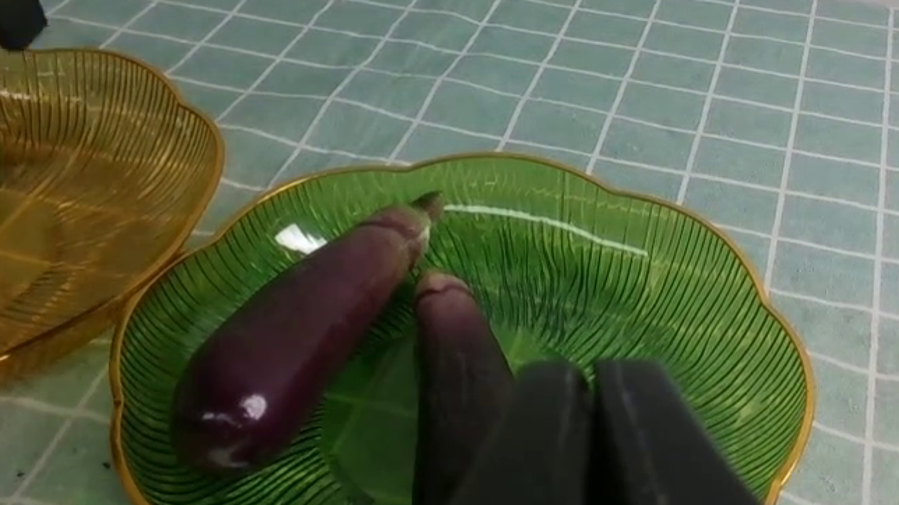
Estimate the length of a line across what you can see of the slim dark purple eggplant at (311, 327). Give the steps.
True size ≈ 4.1 cm
Opposite edges: (259, 292), (350, 354)
Size in pixels = √((350 − 259)² + (354 − 292)²) = 110 px
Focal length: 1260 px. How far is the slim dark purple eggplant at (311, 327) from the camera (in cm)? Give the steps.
Distance from the camera = focal length × true size / size in pixels = 1260 × 4.1 / 110 = 47.0 cm
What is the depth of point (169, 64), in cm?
69.4
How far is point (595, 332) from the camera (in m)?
0.524
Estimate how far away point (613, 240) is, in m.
0.545
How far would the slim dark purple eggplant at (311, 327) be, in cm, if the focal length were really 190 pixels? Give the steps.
Distance from the camera = focal length × true size / size in pixels = 190 × 4.1 / 110 = 7.1 cm
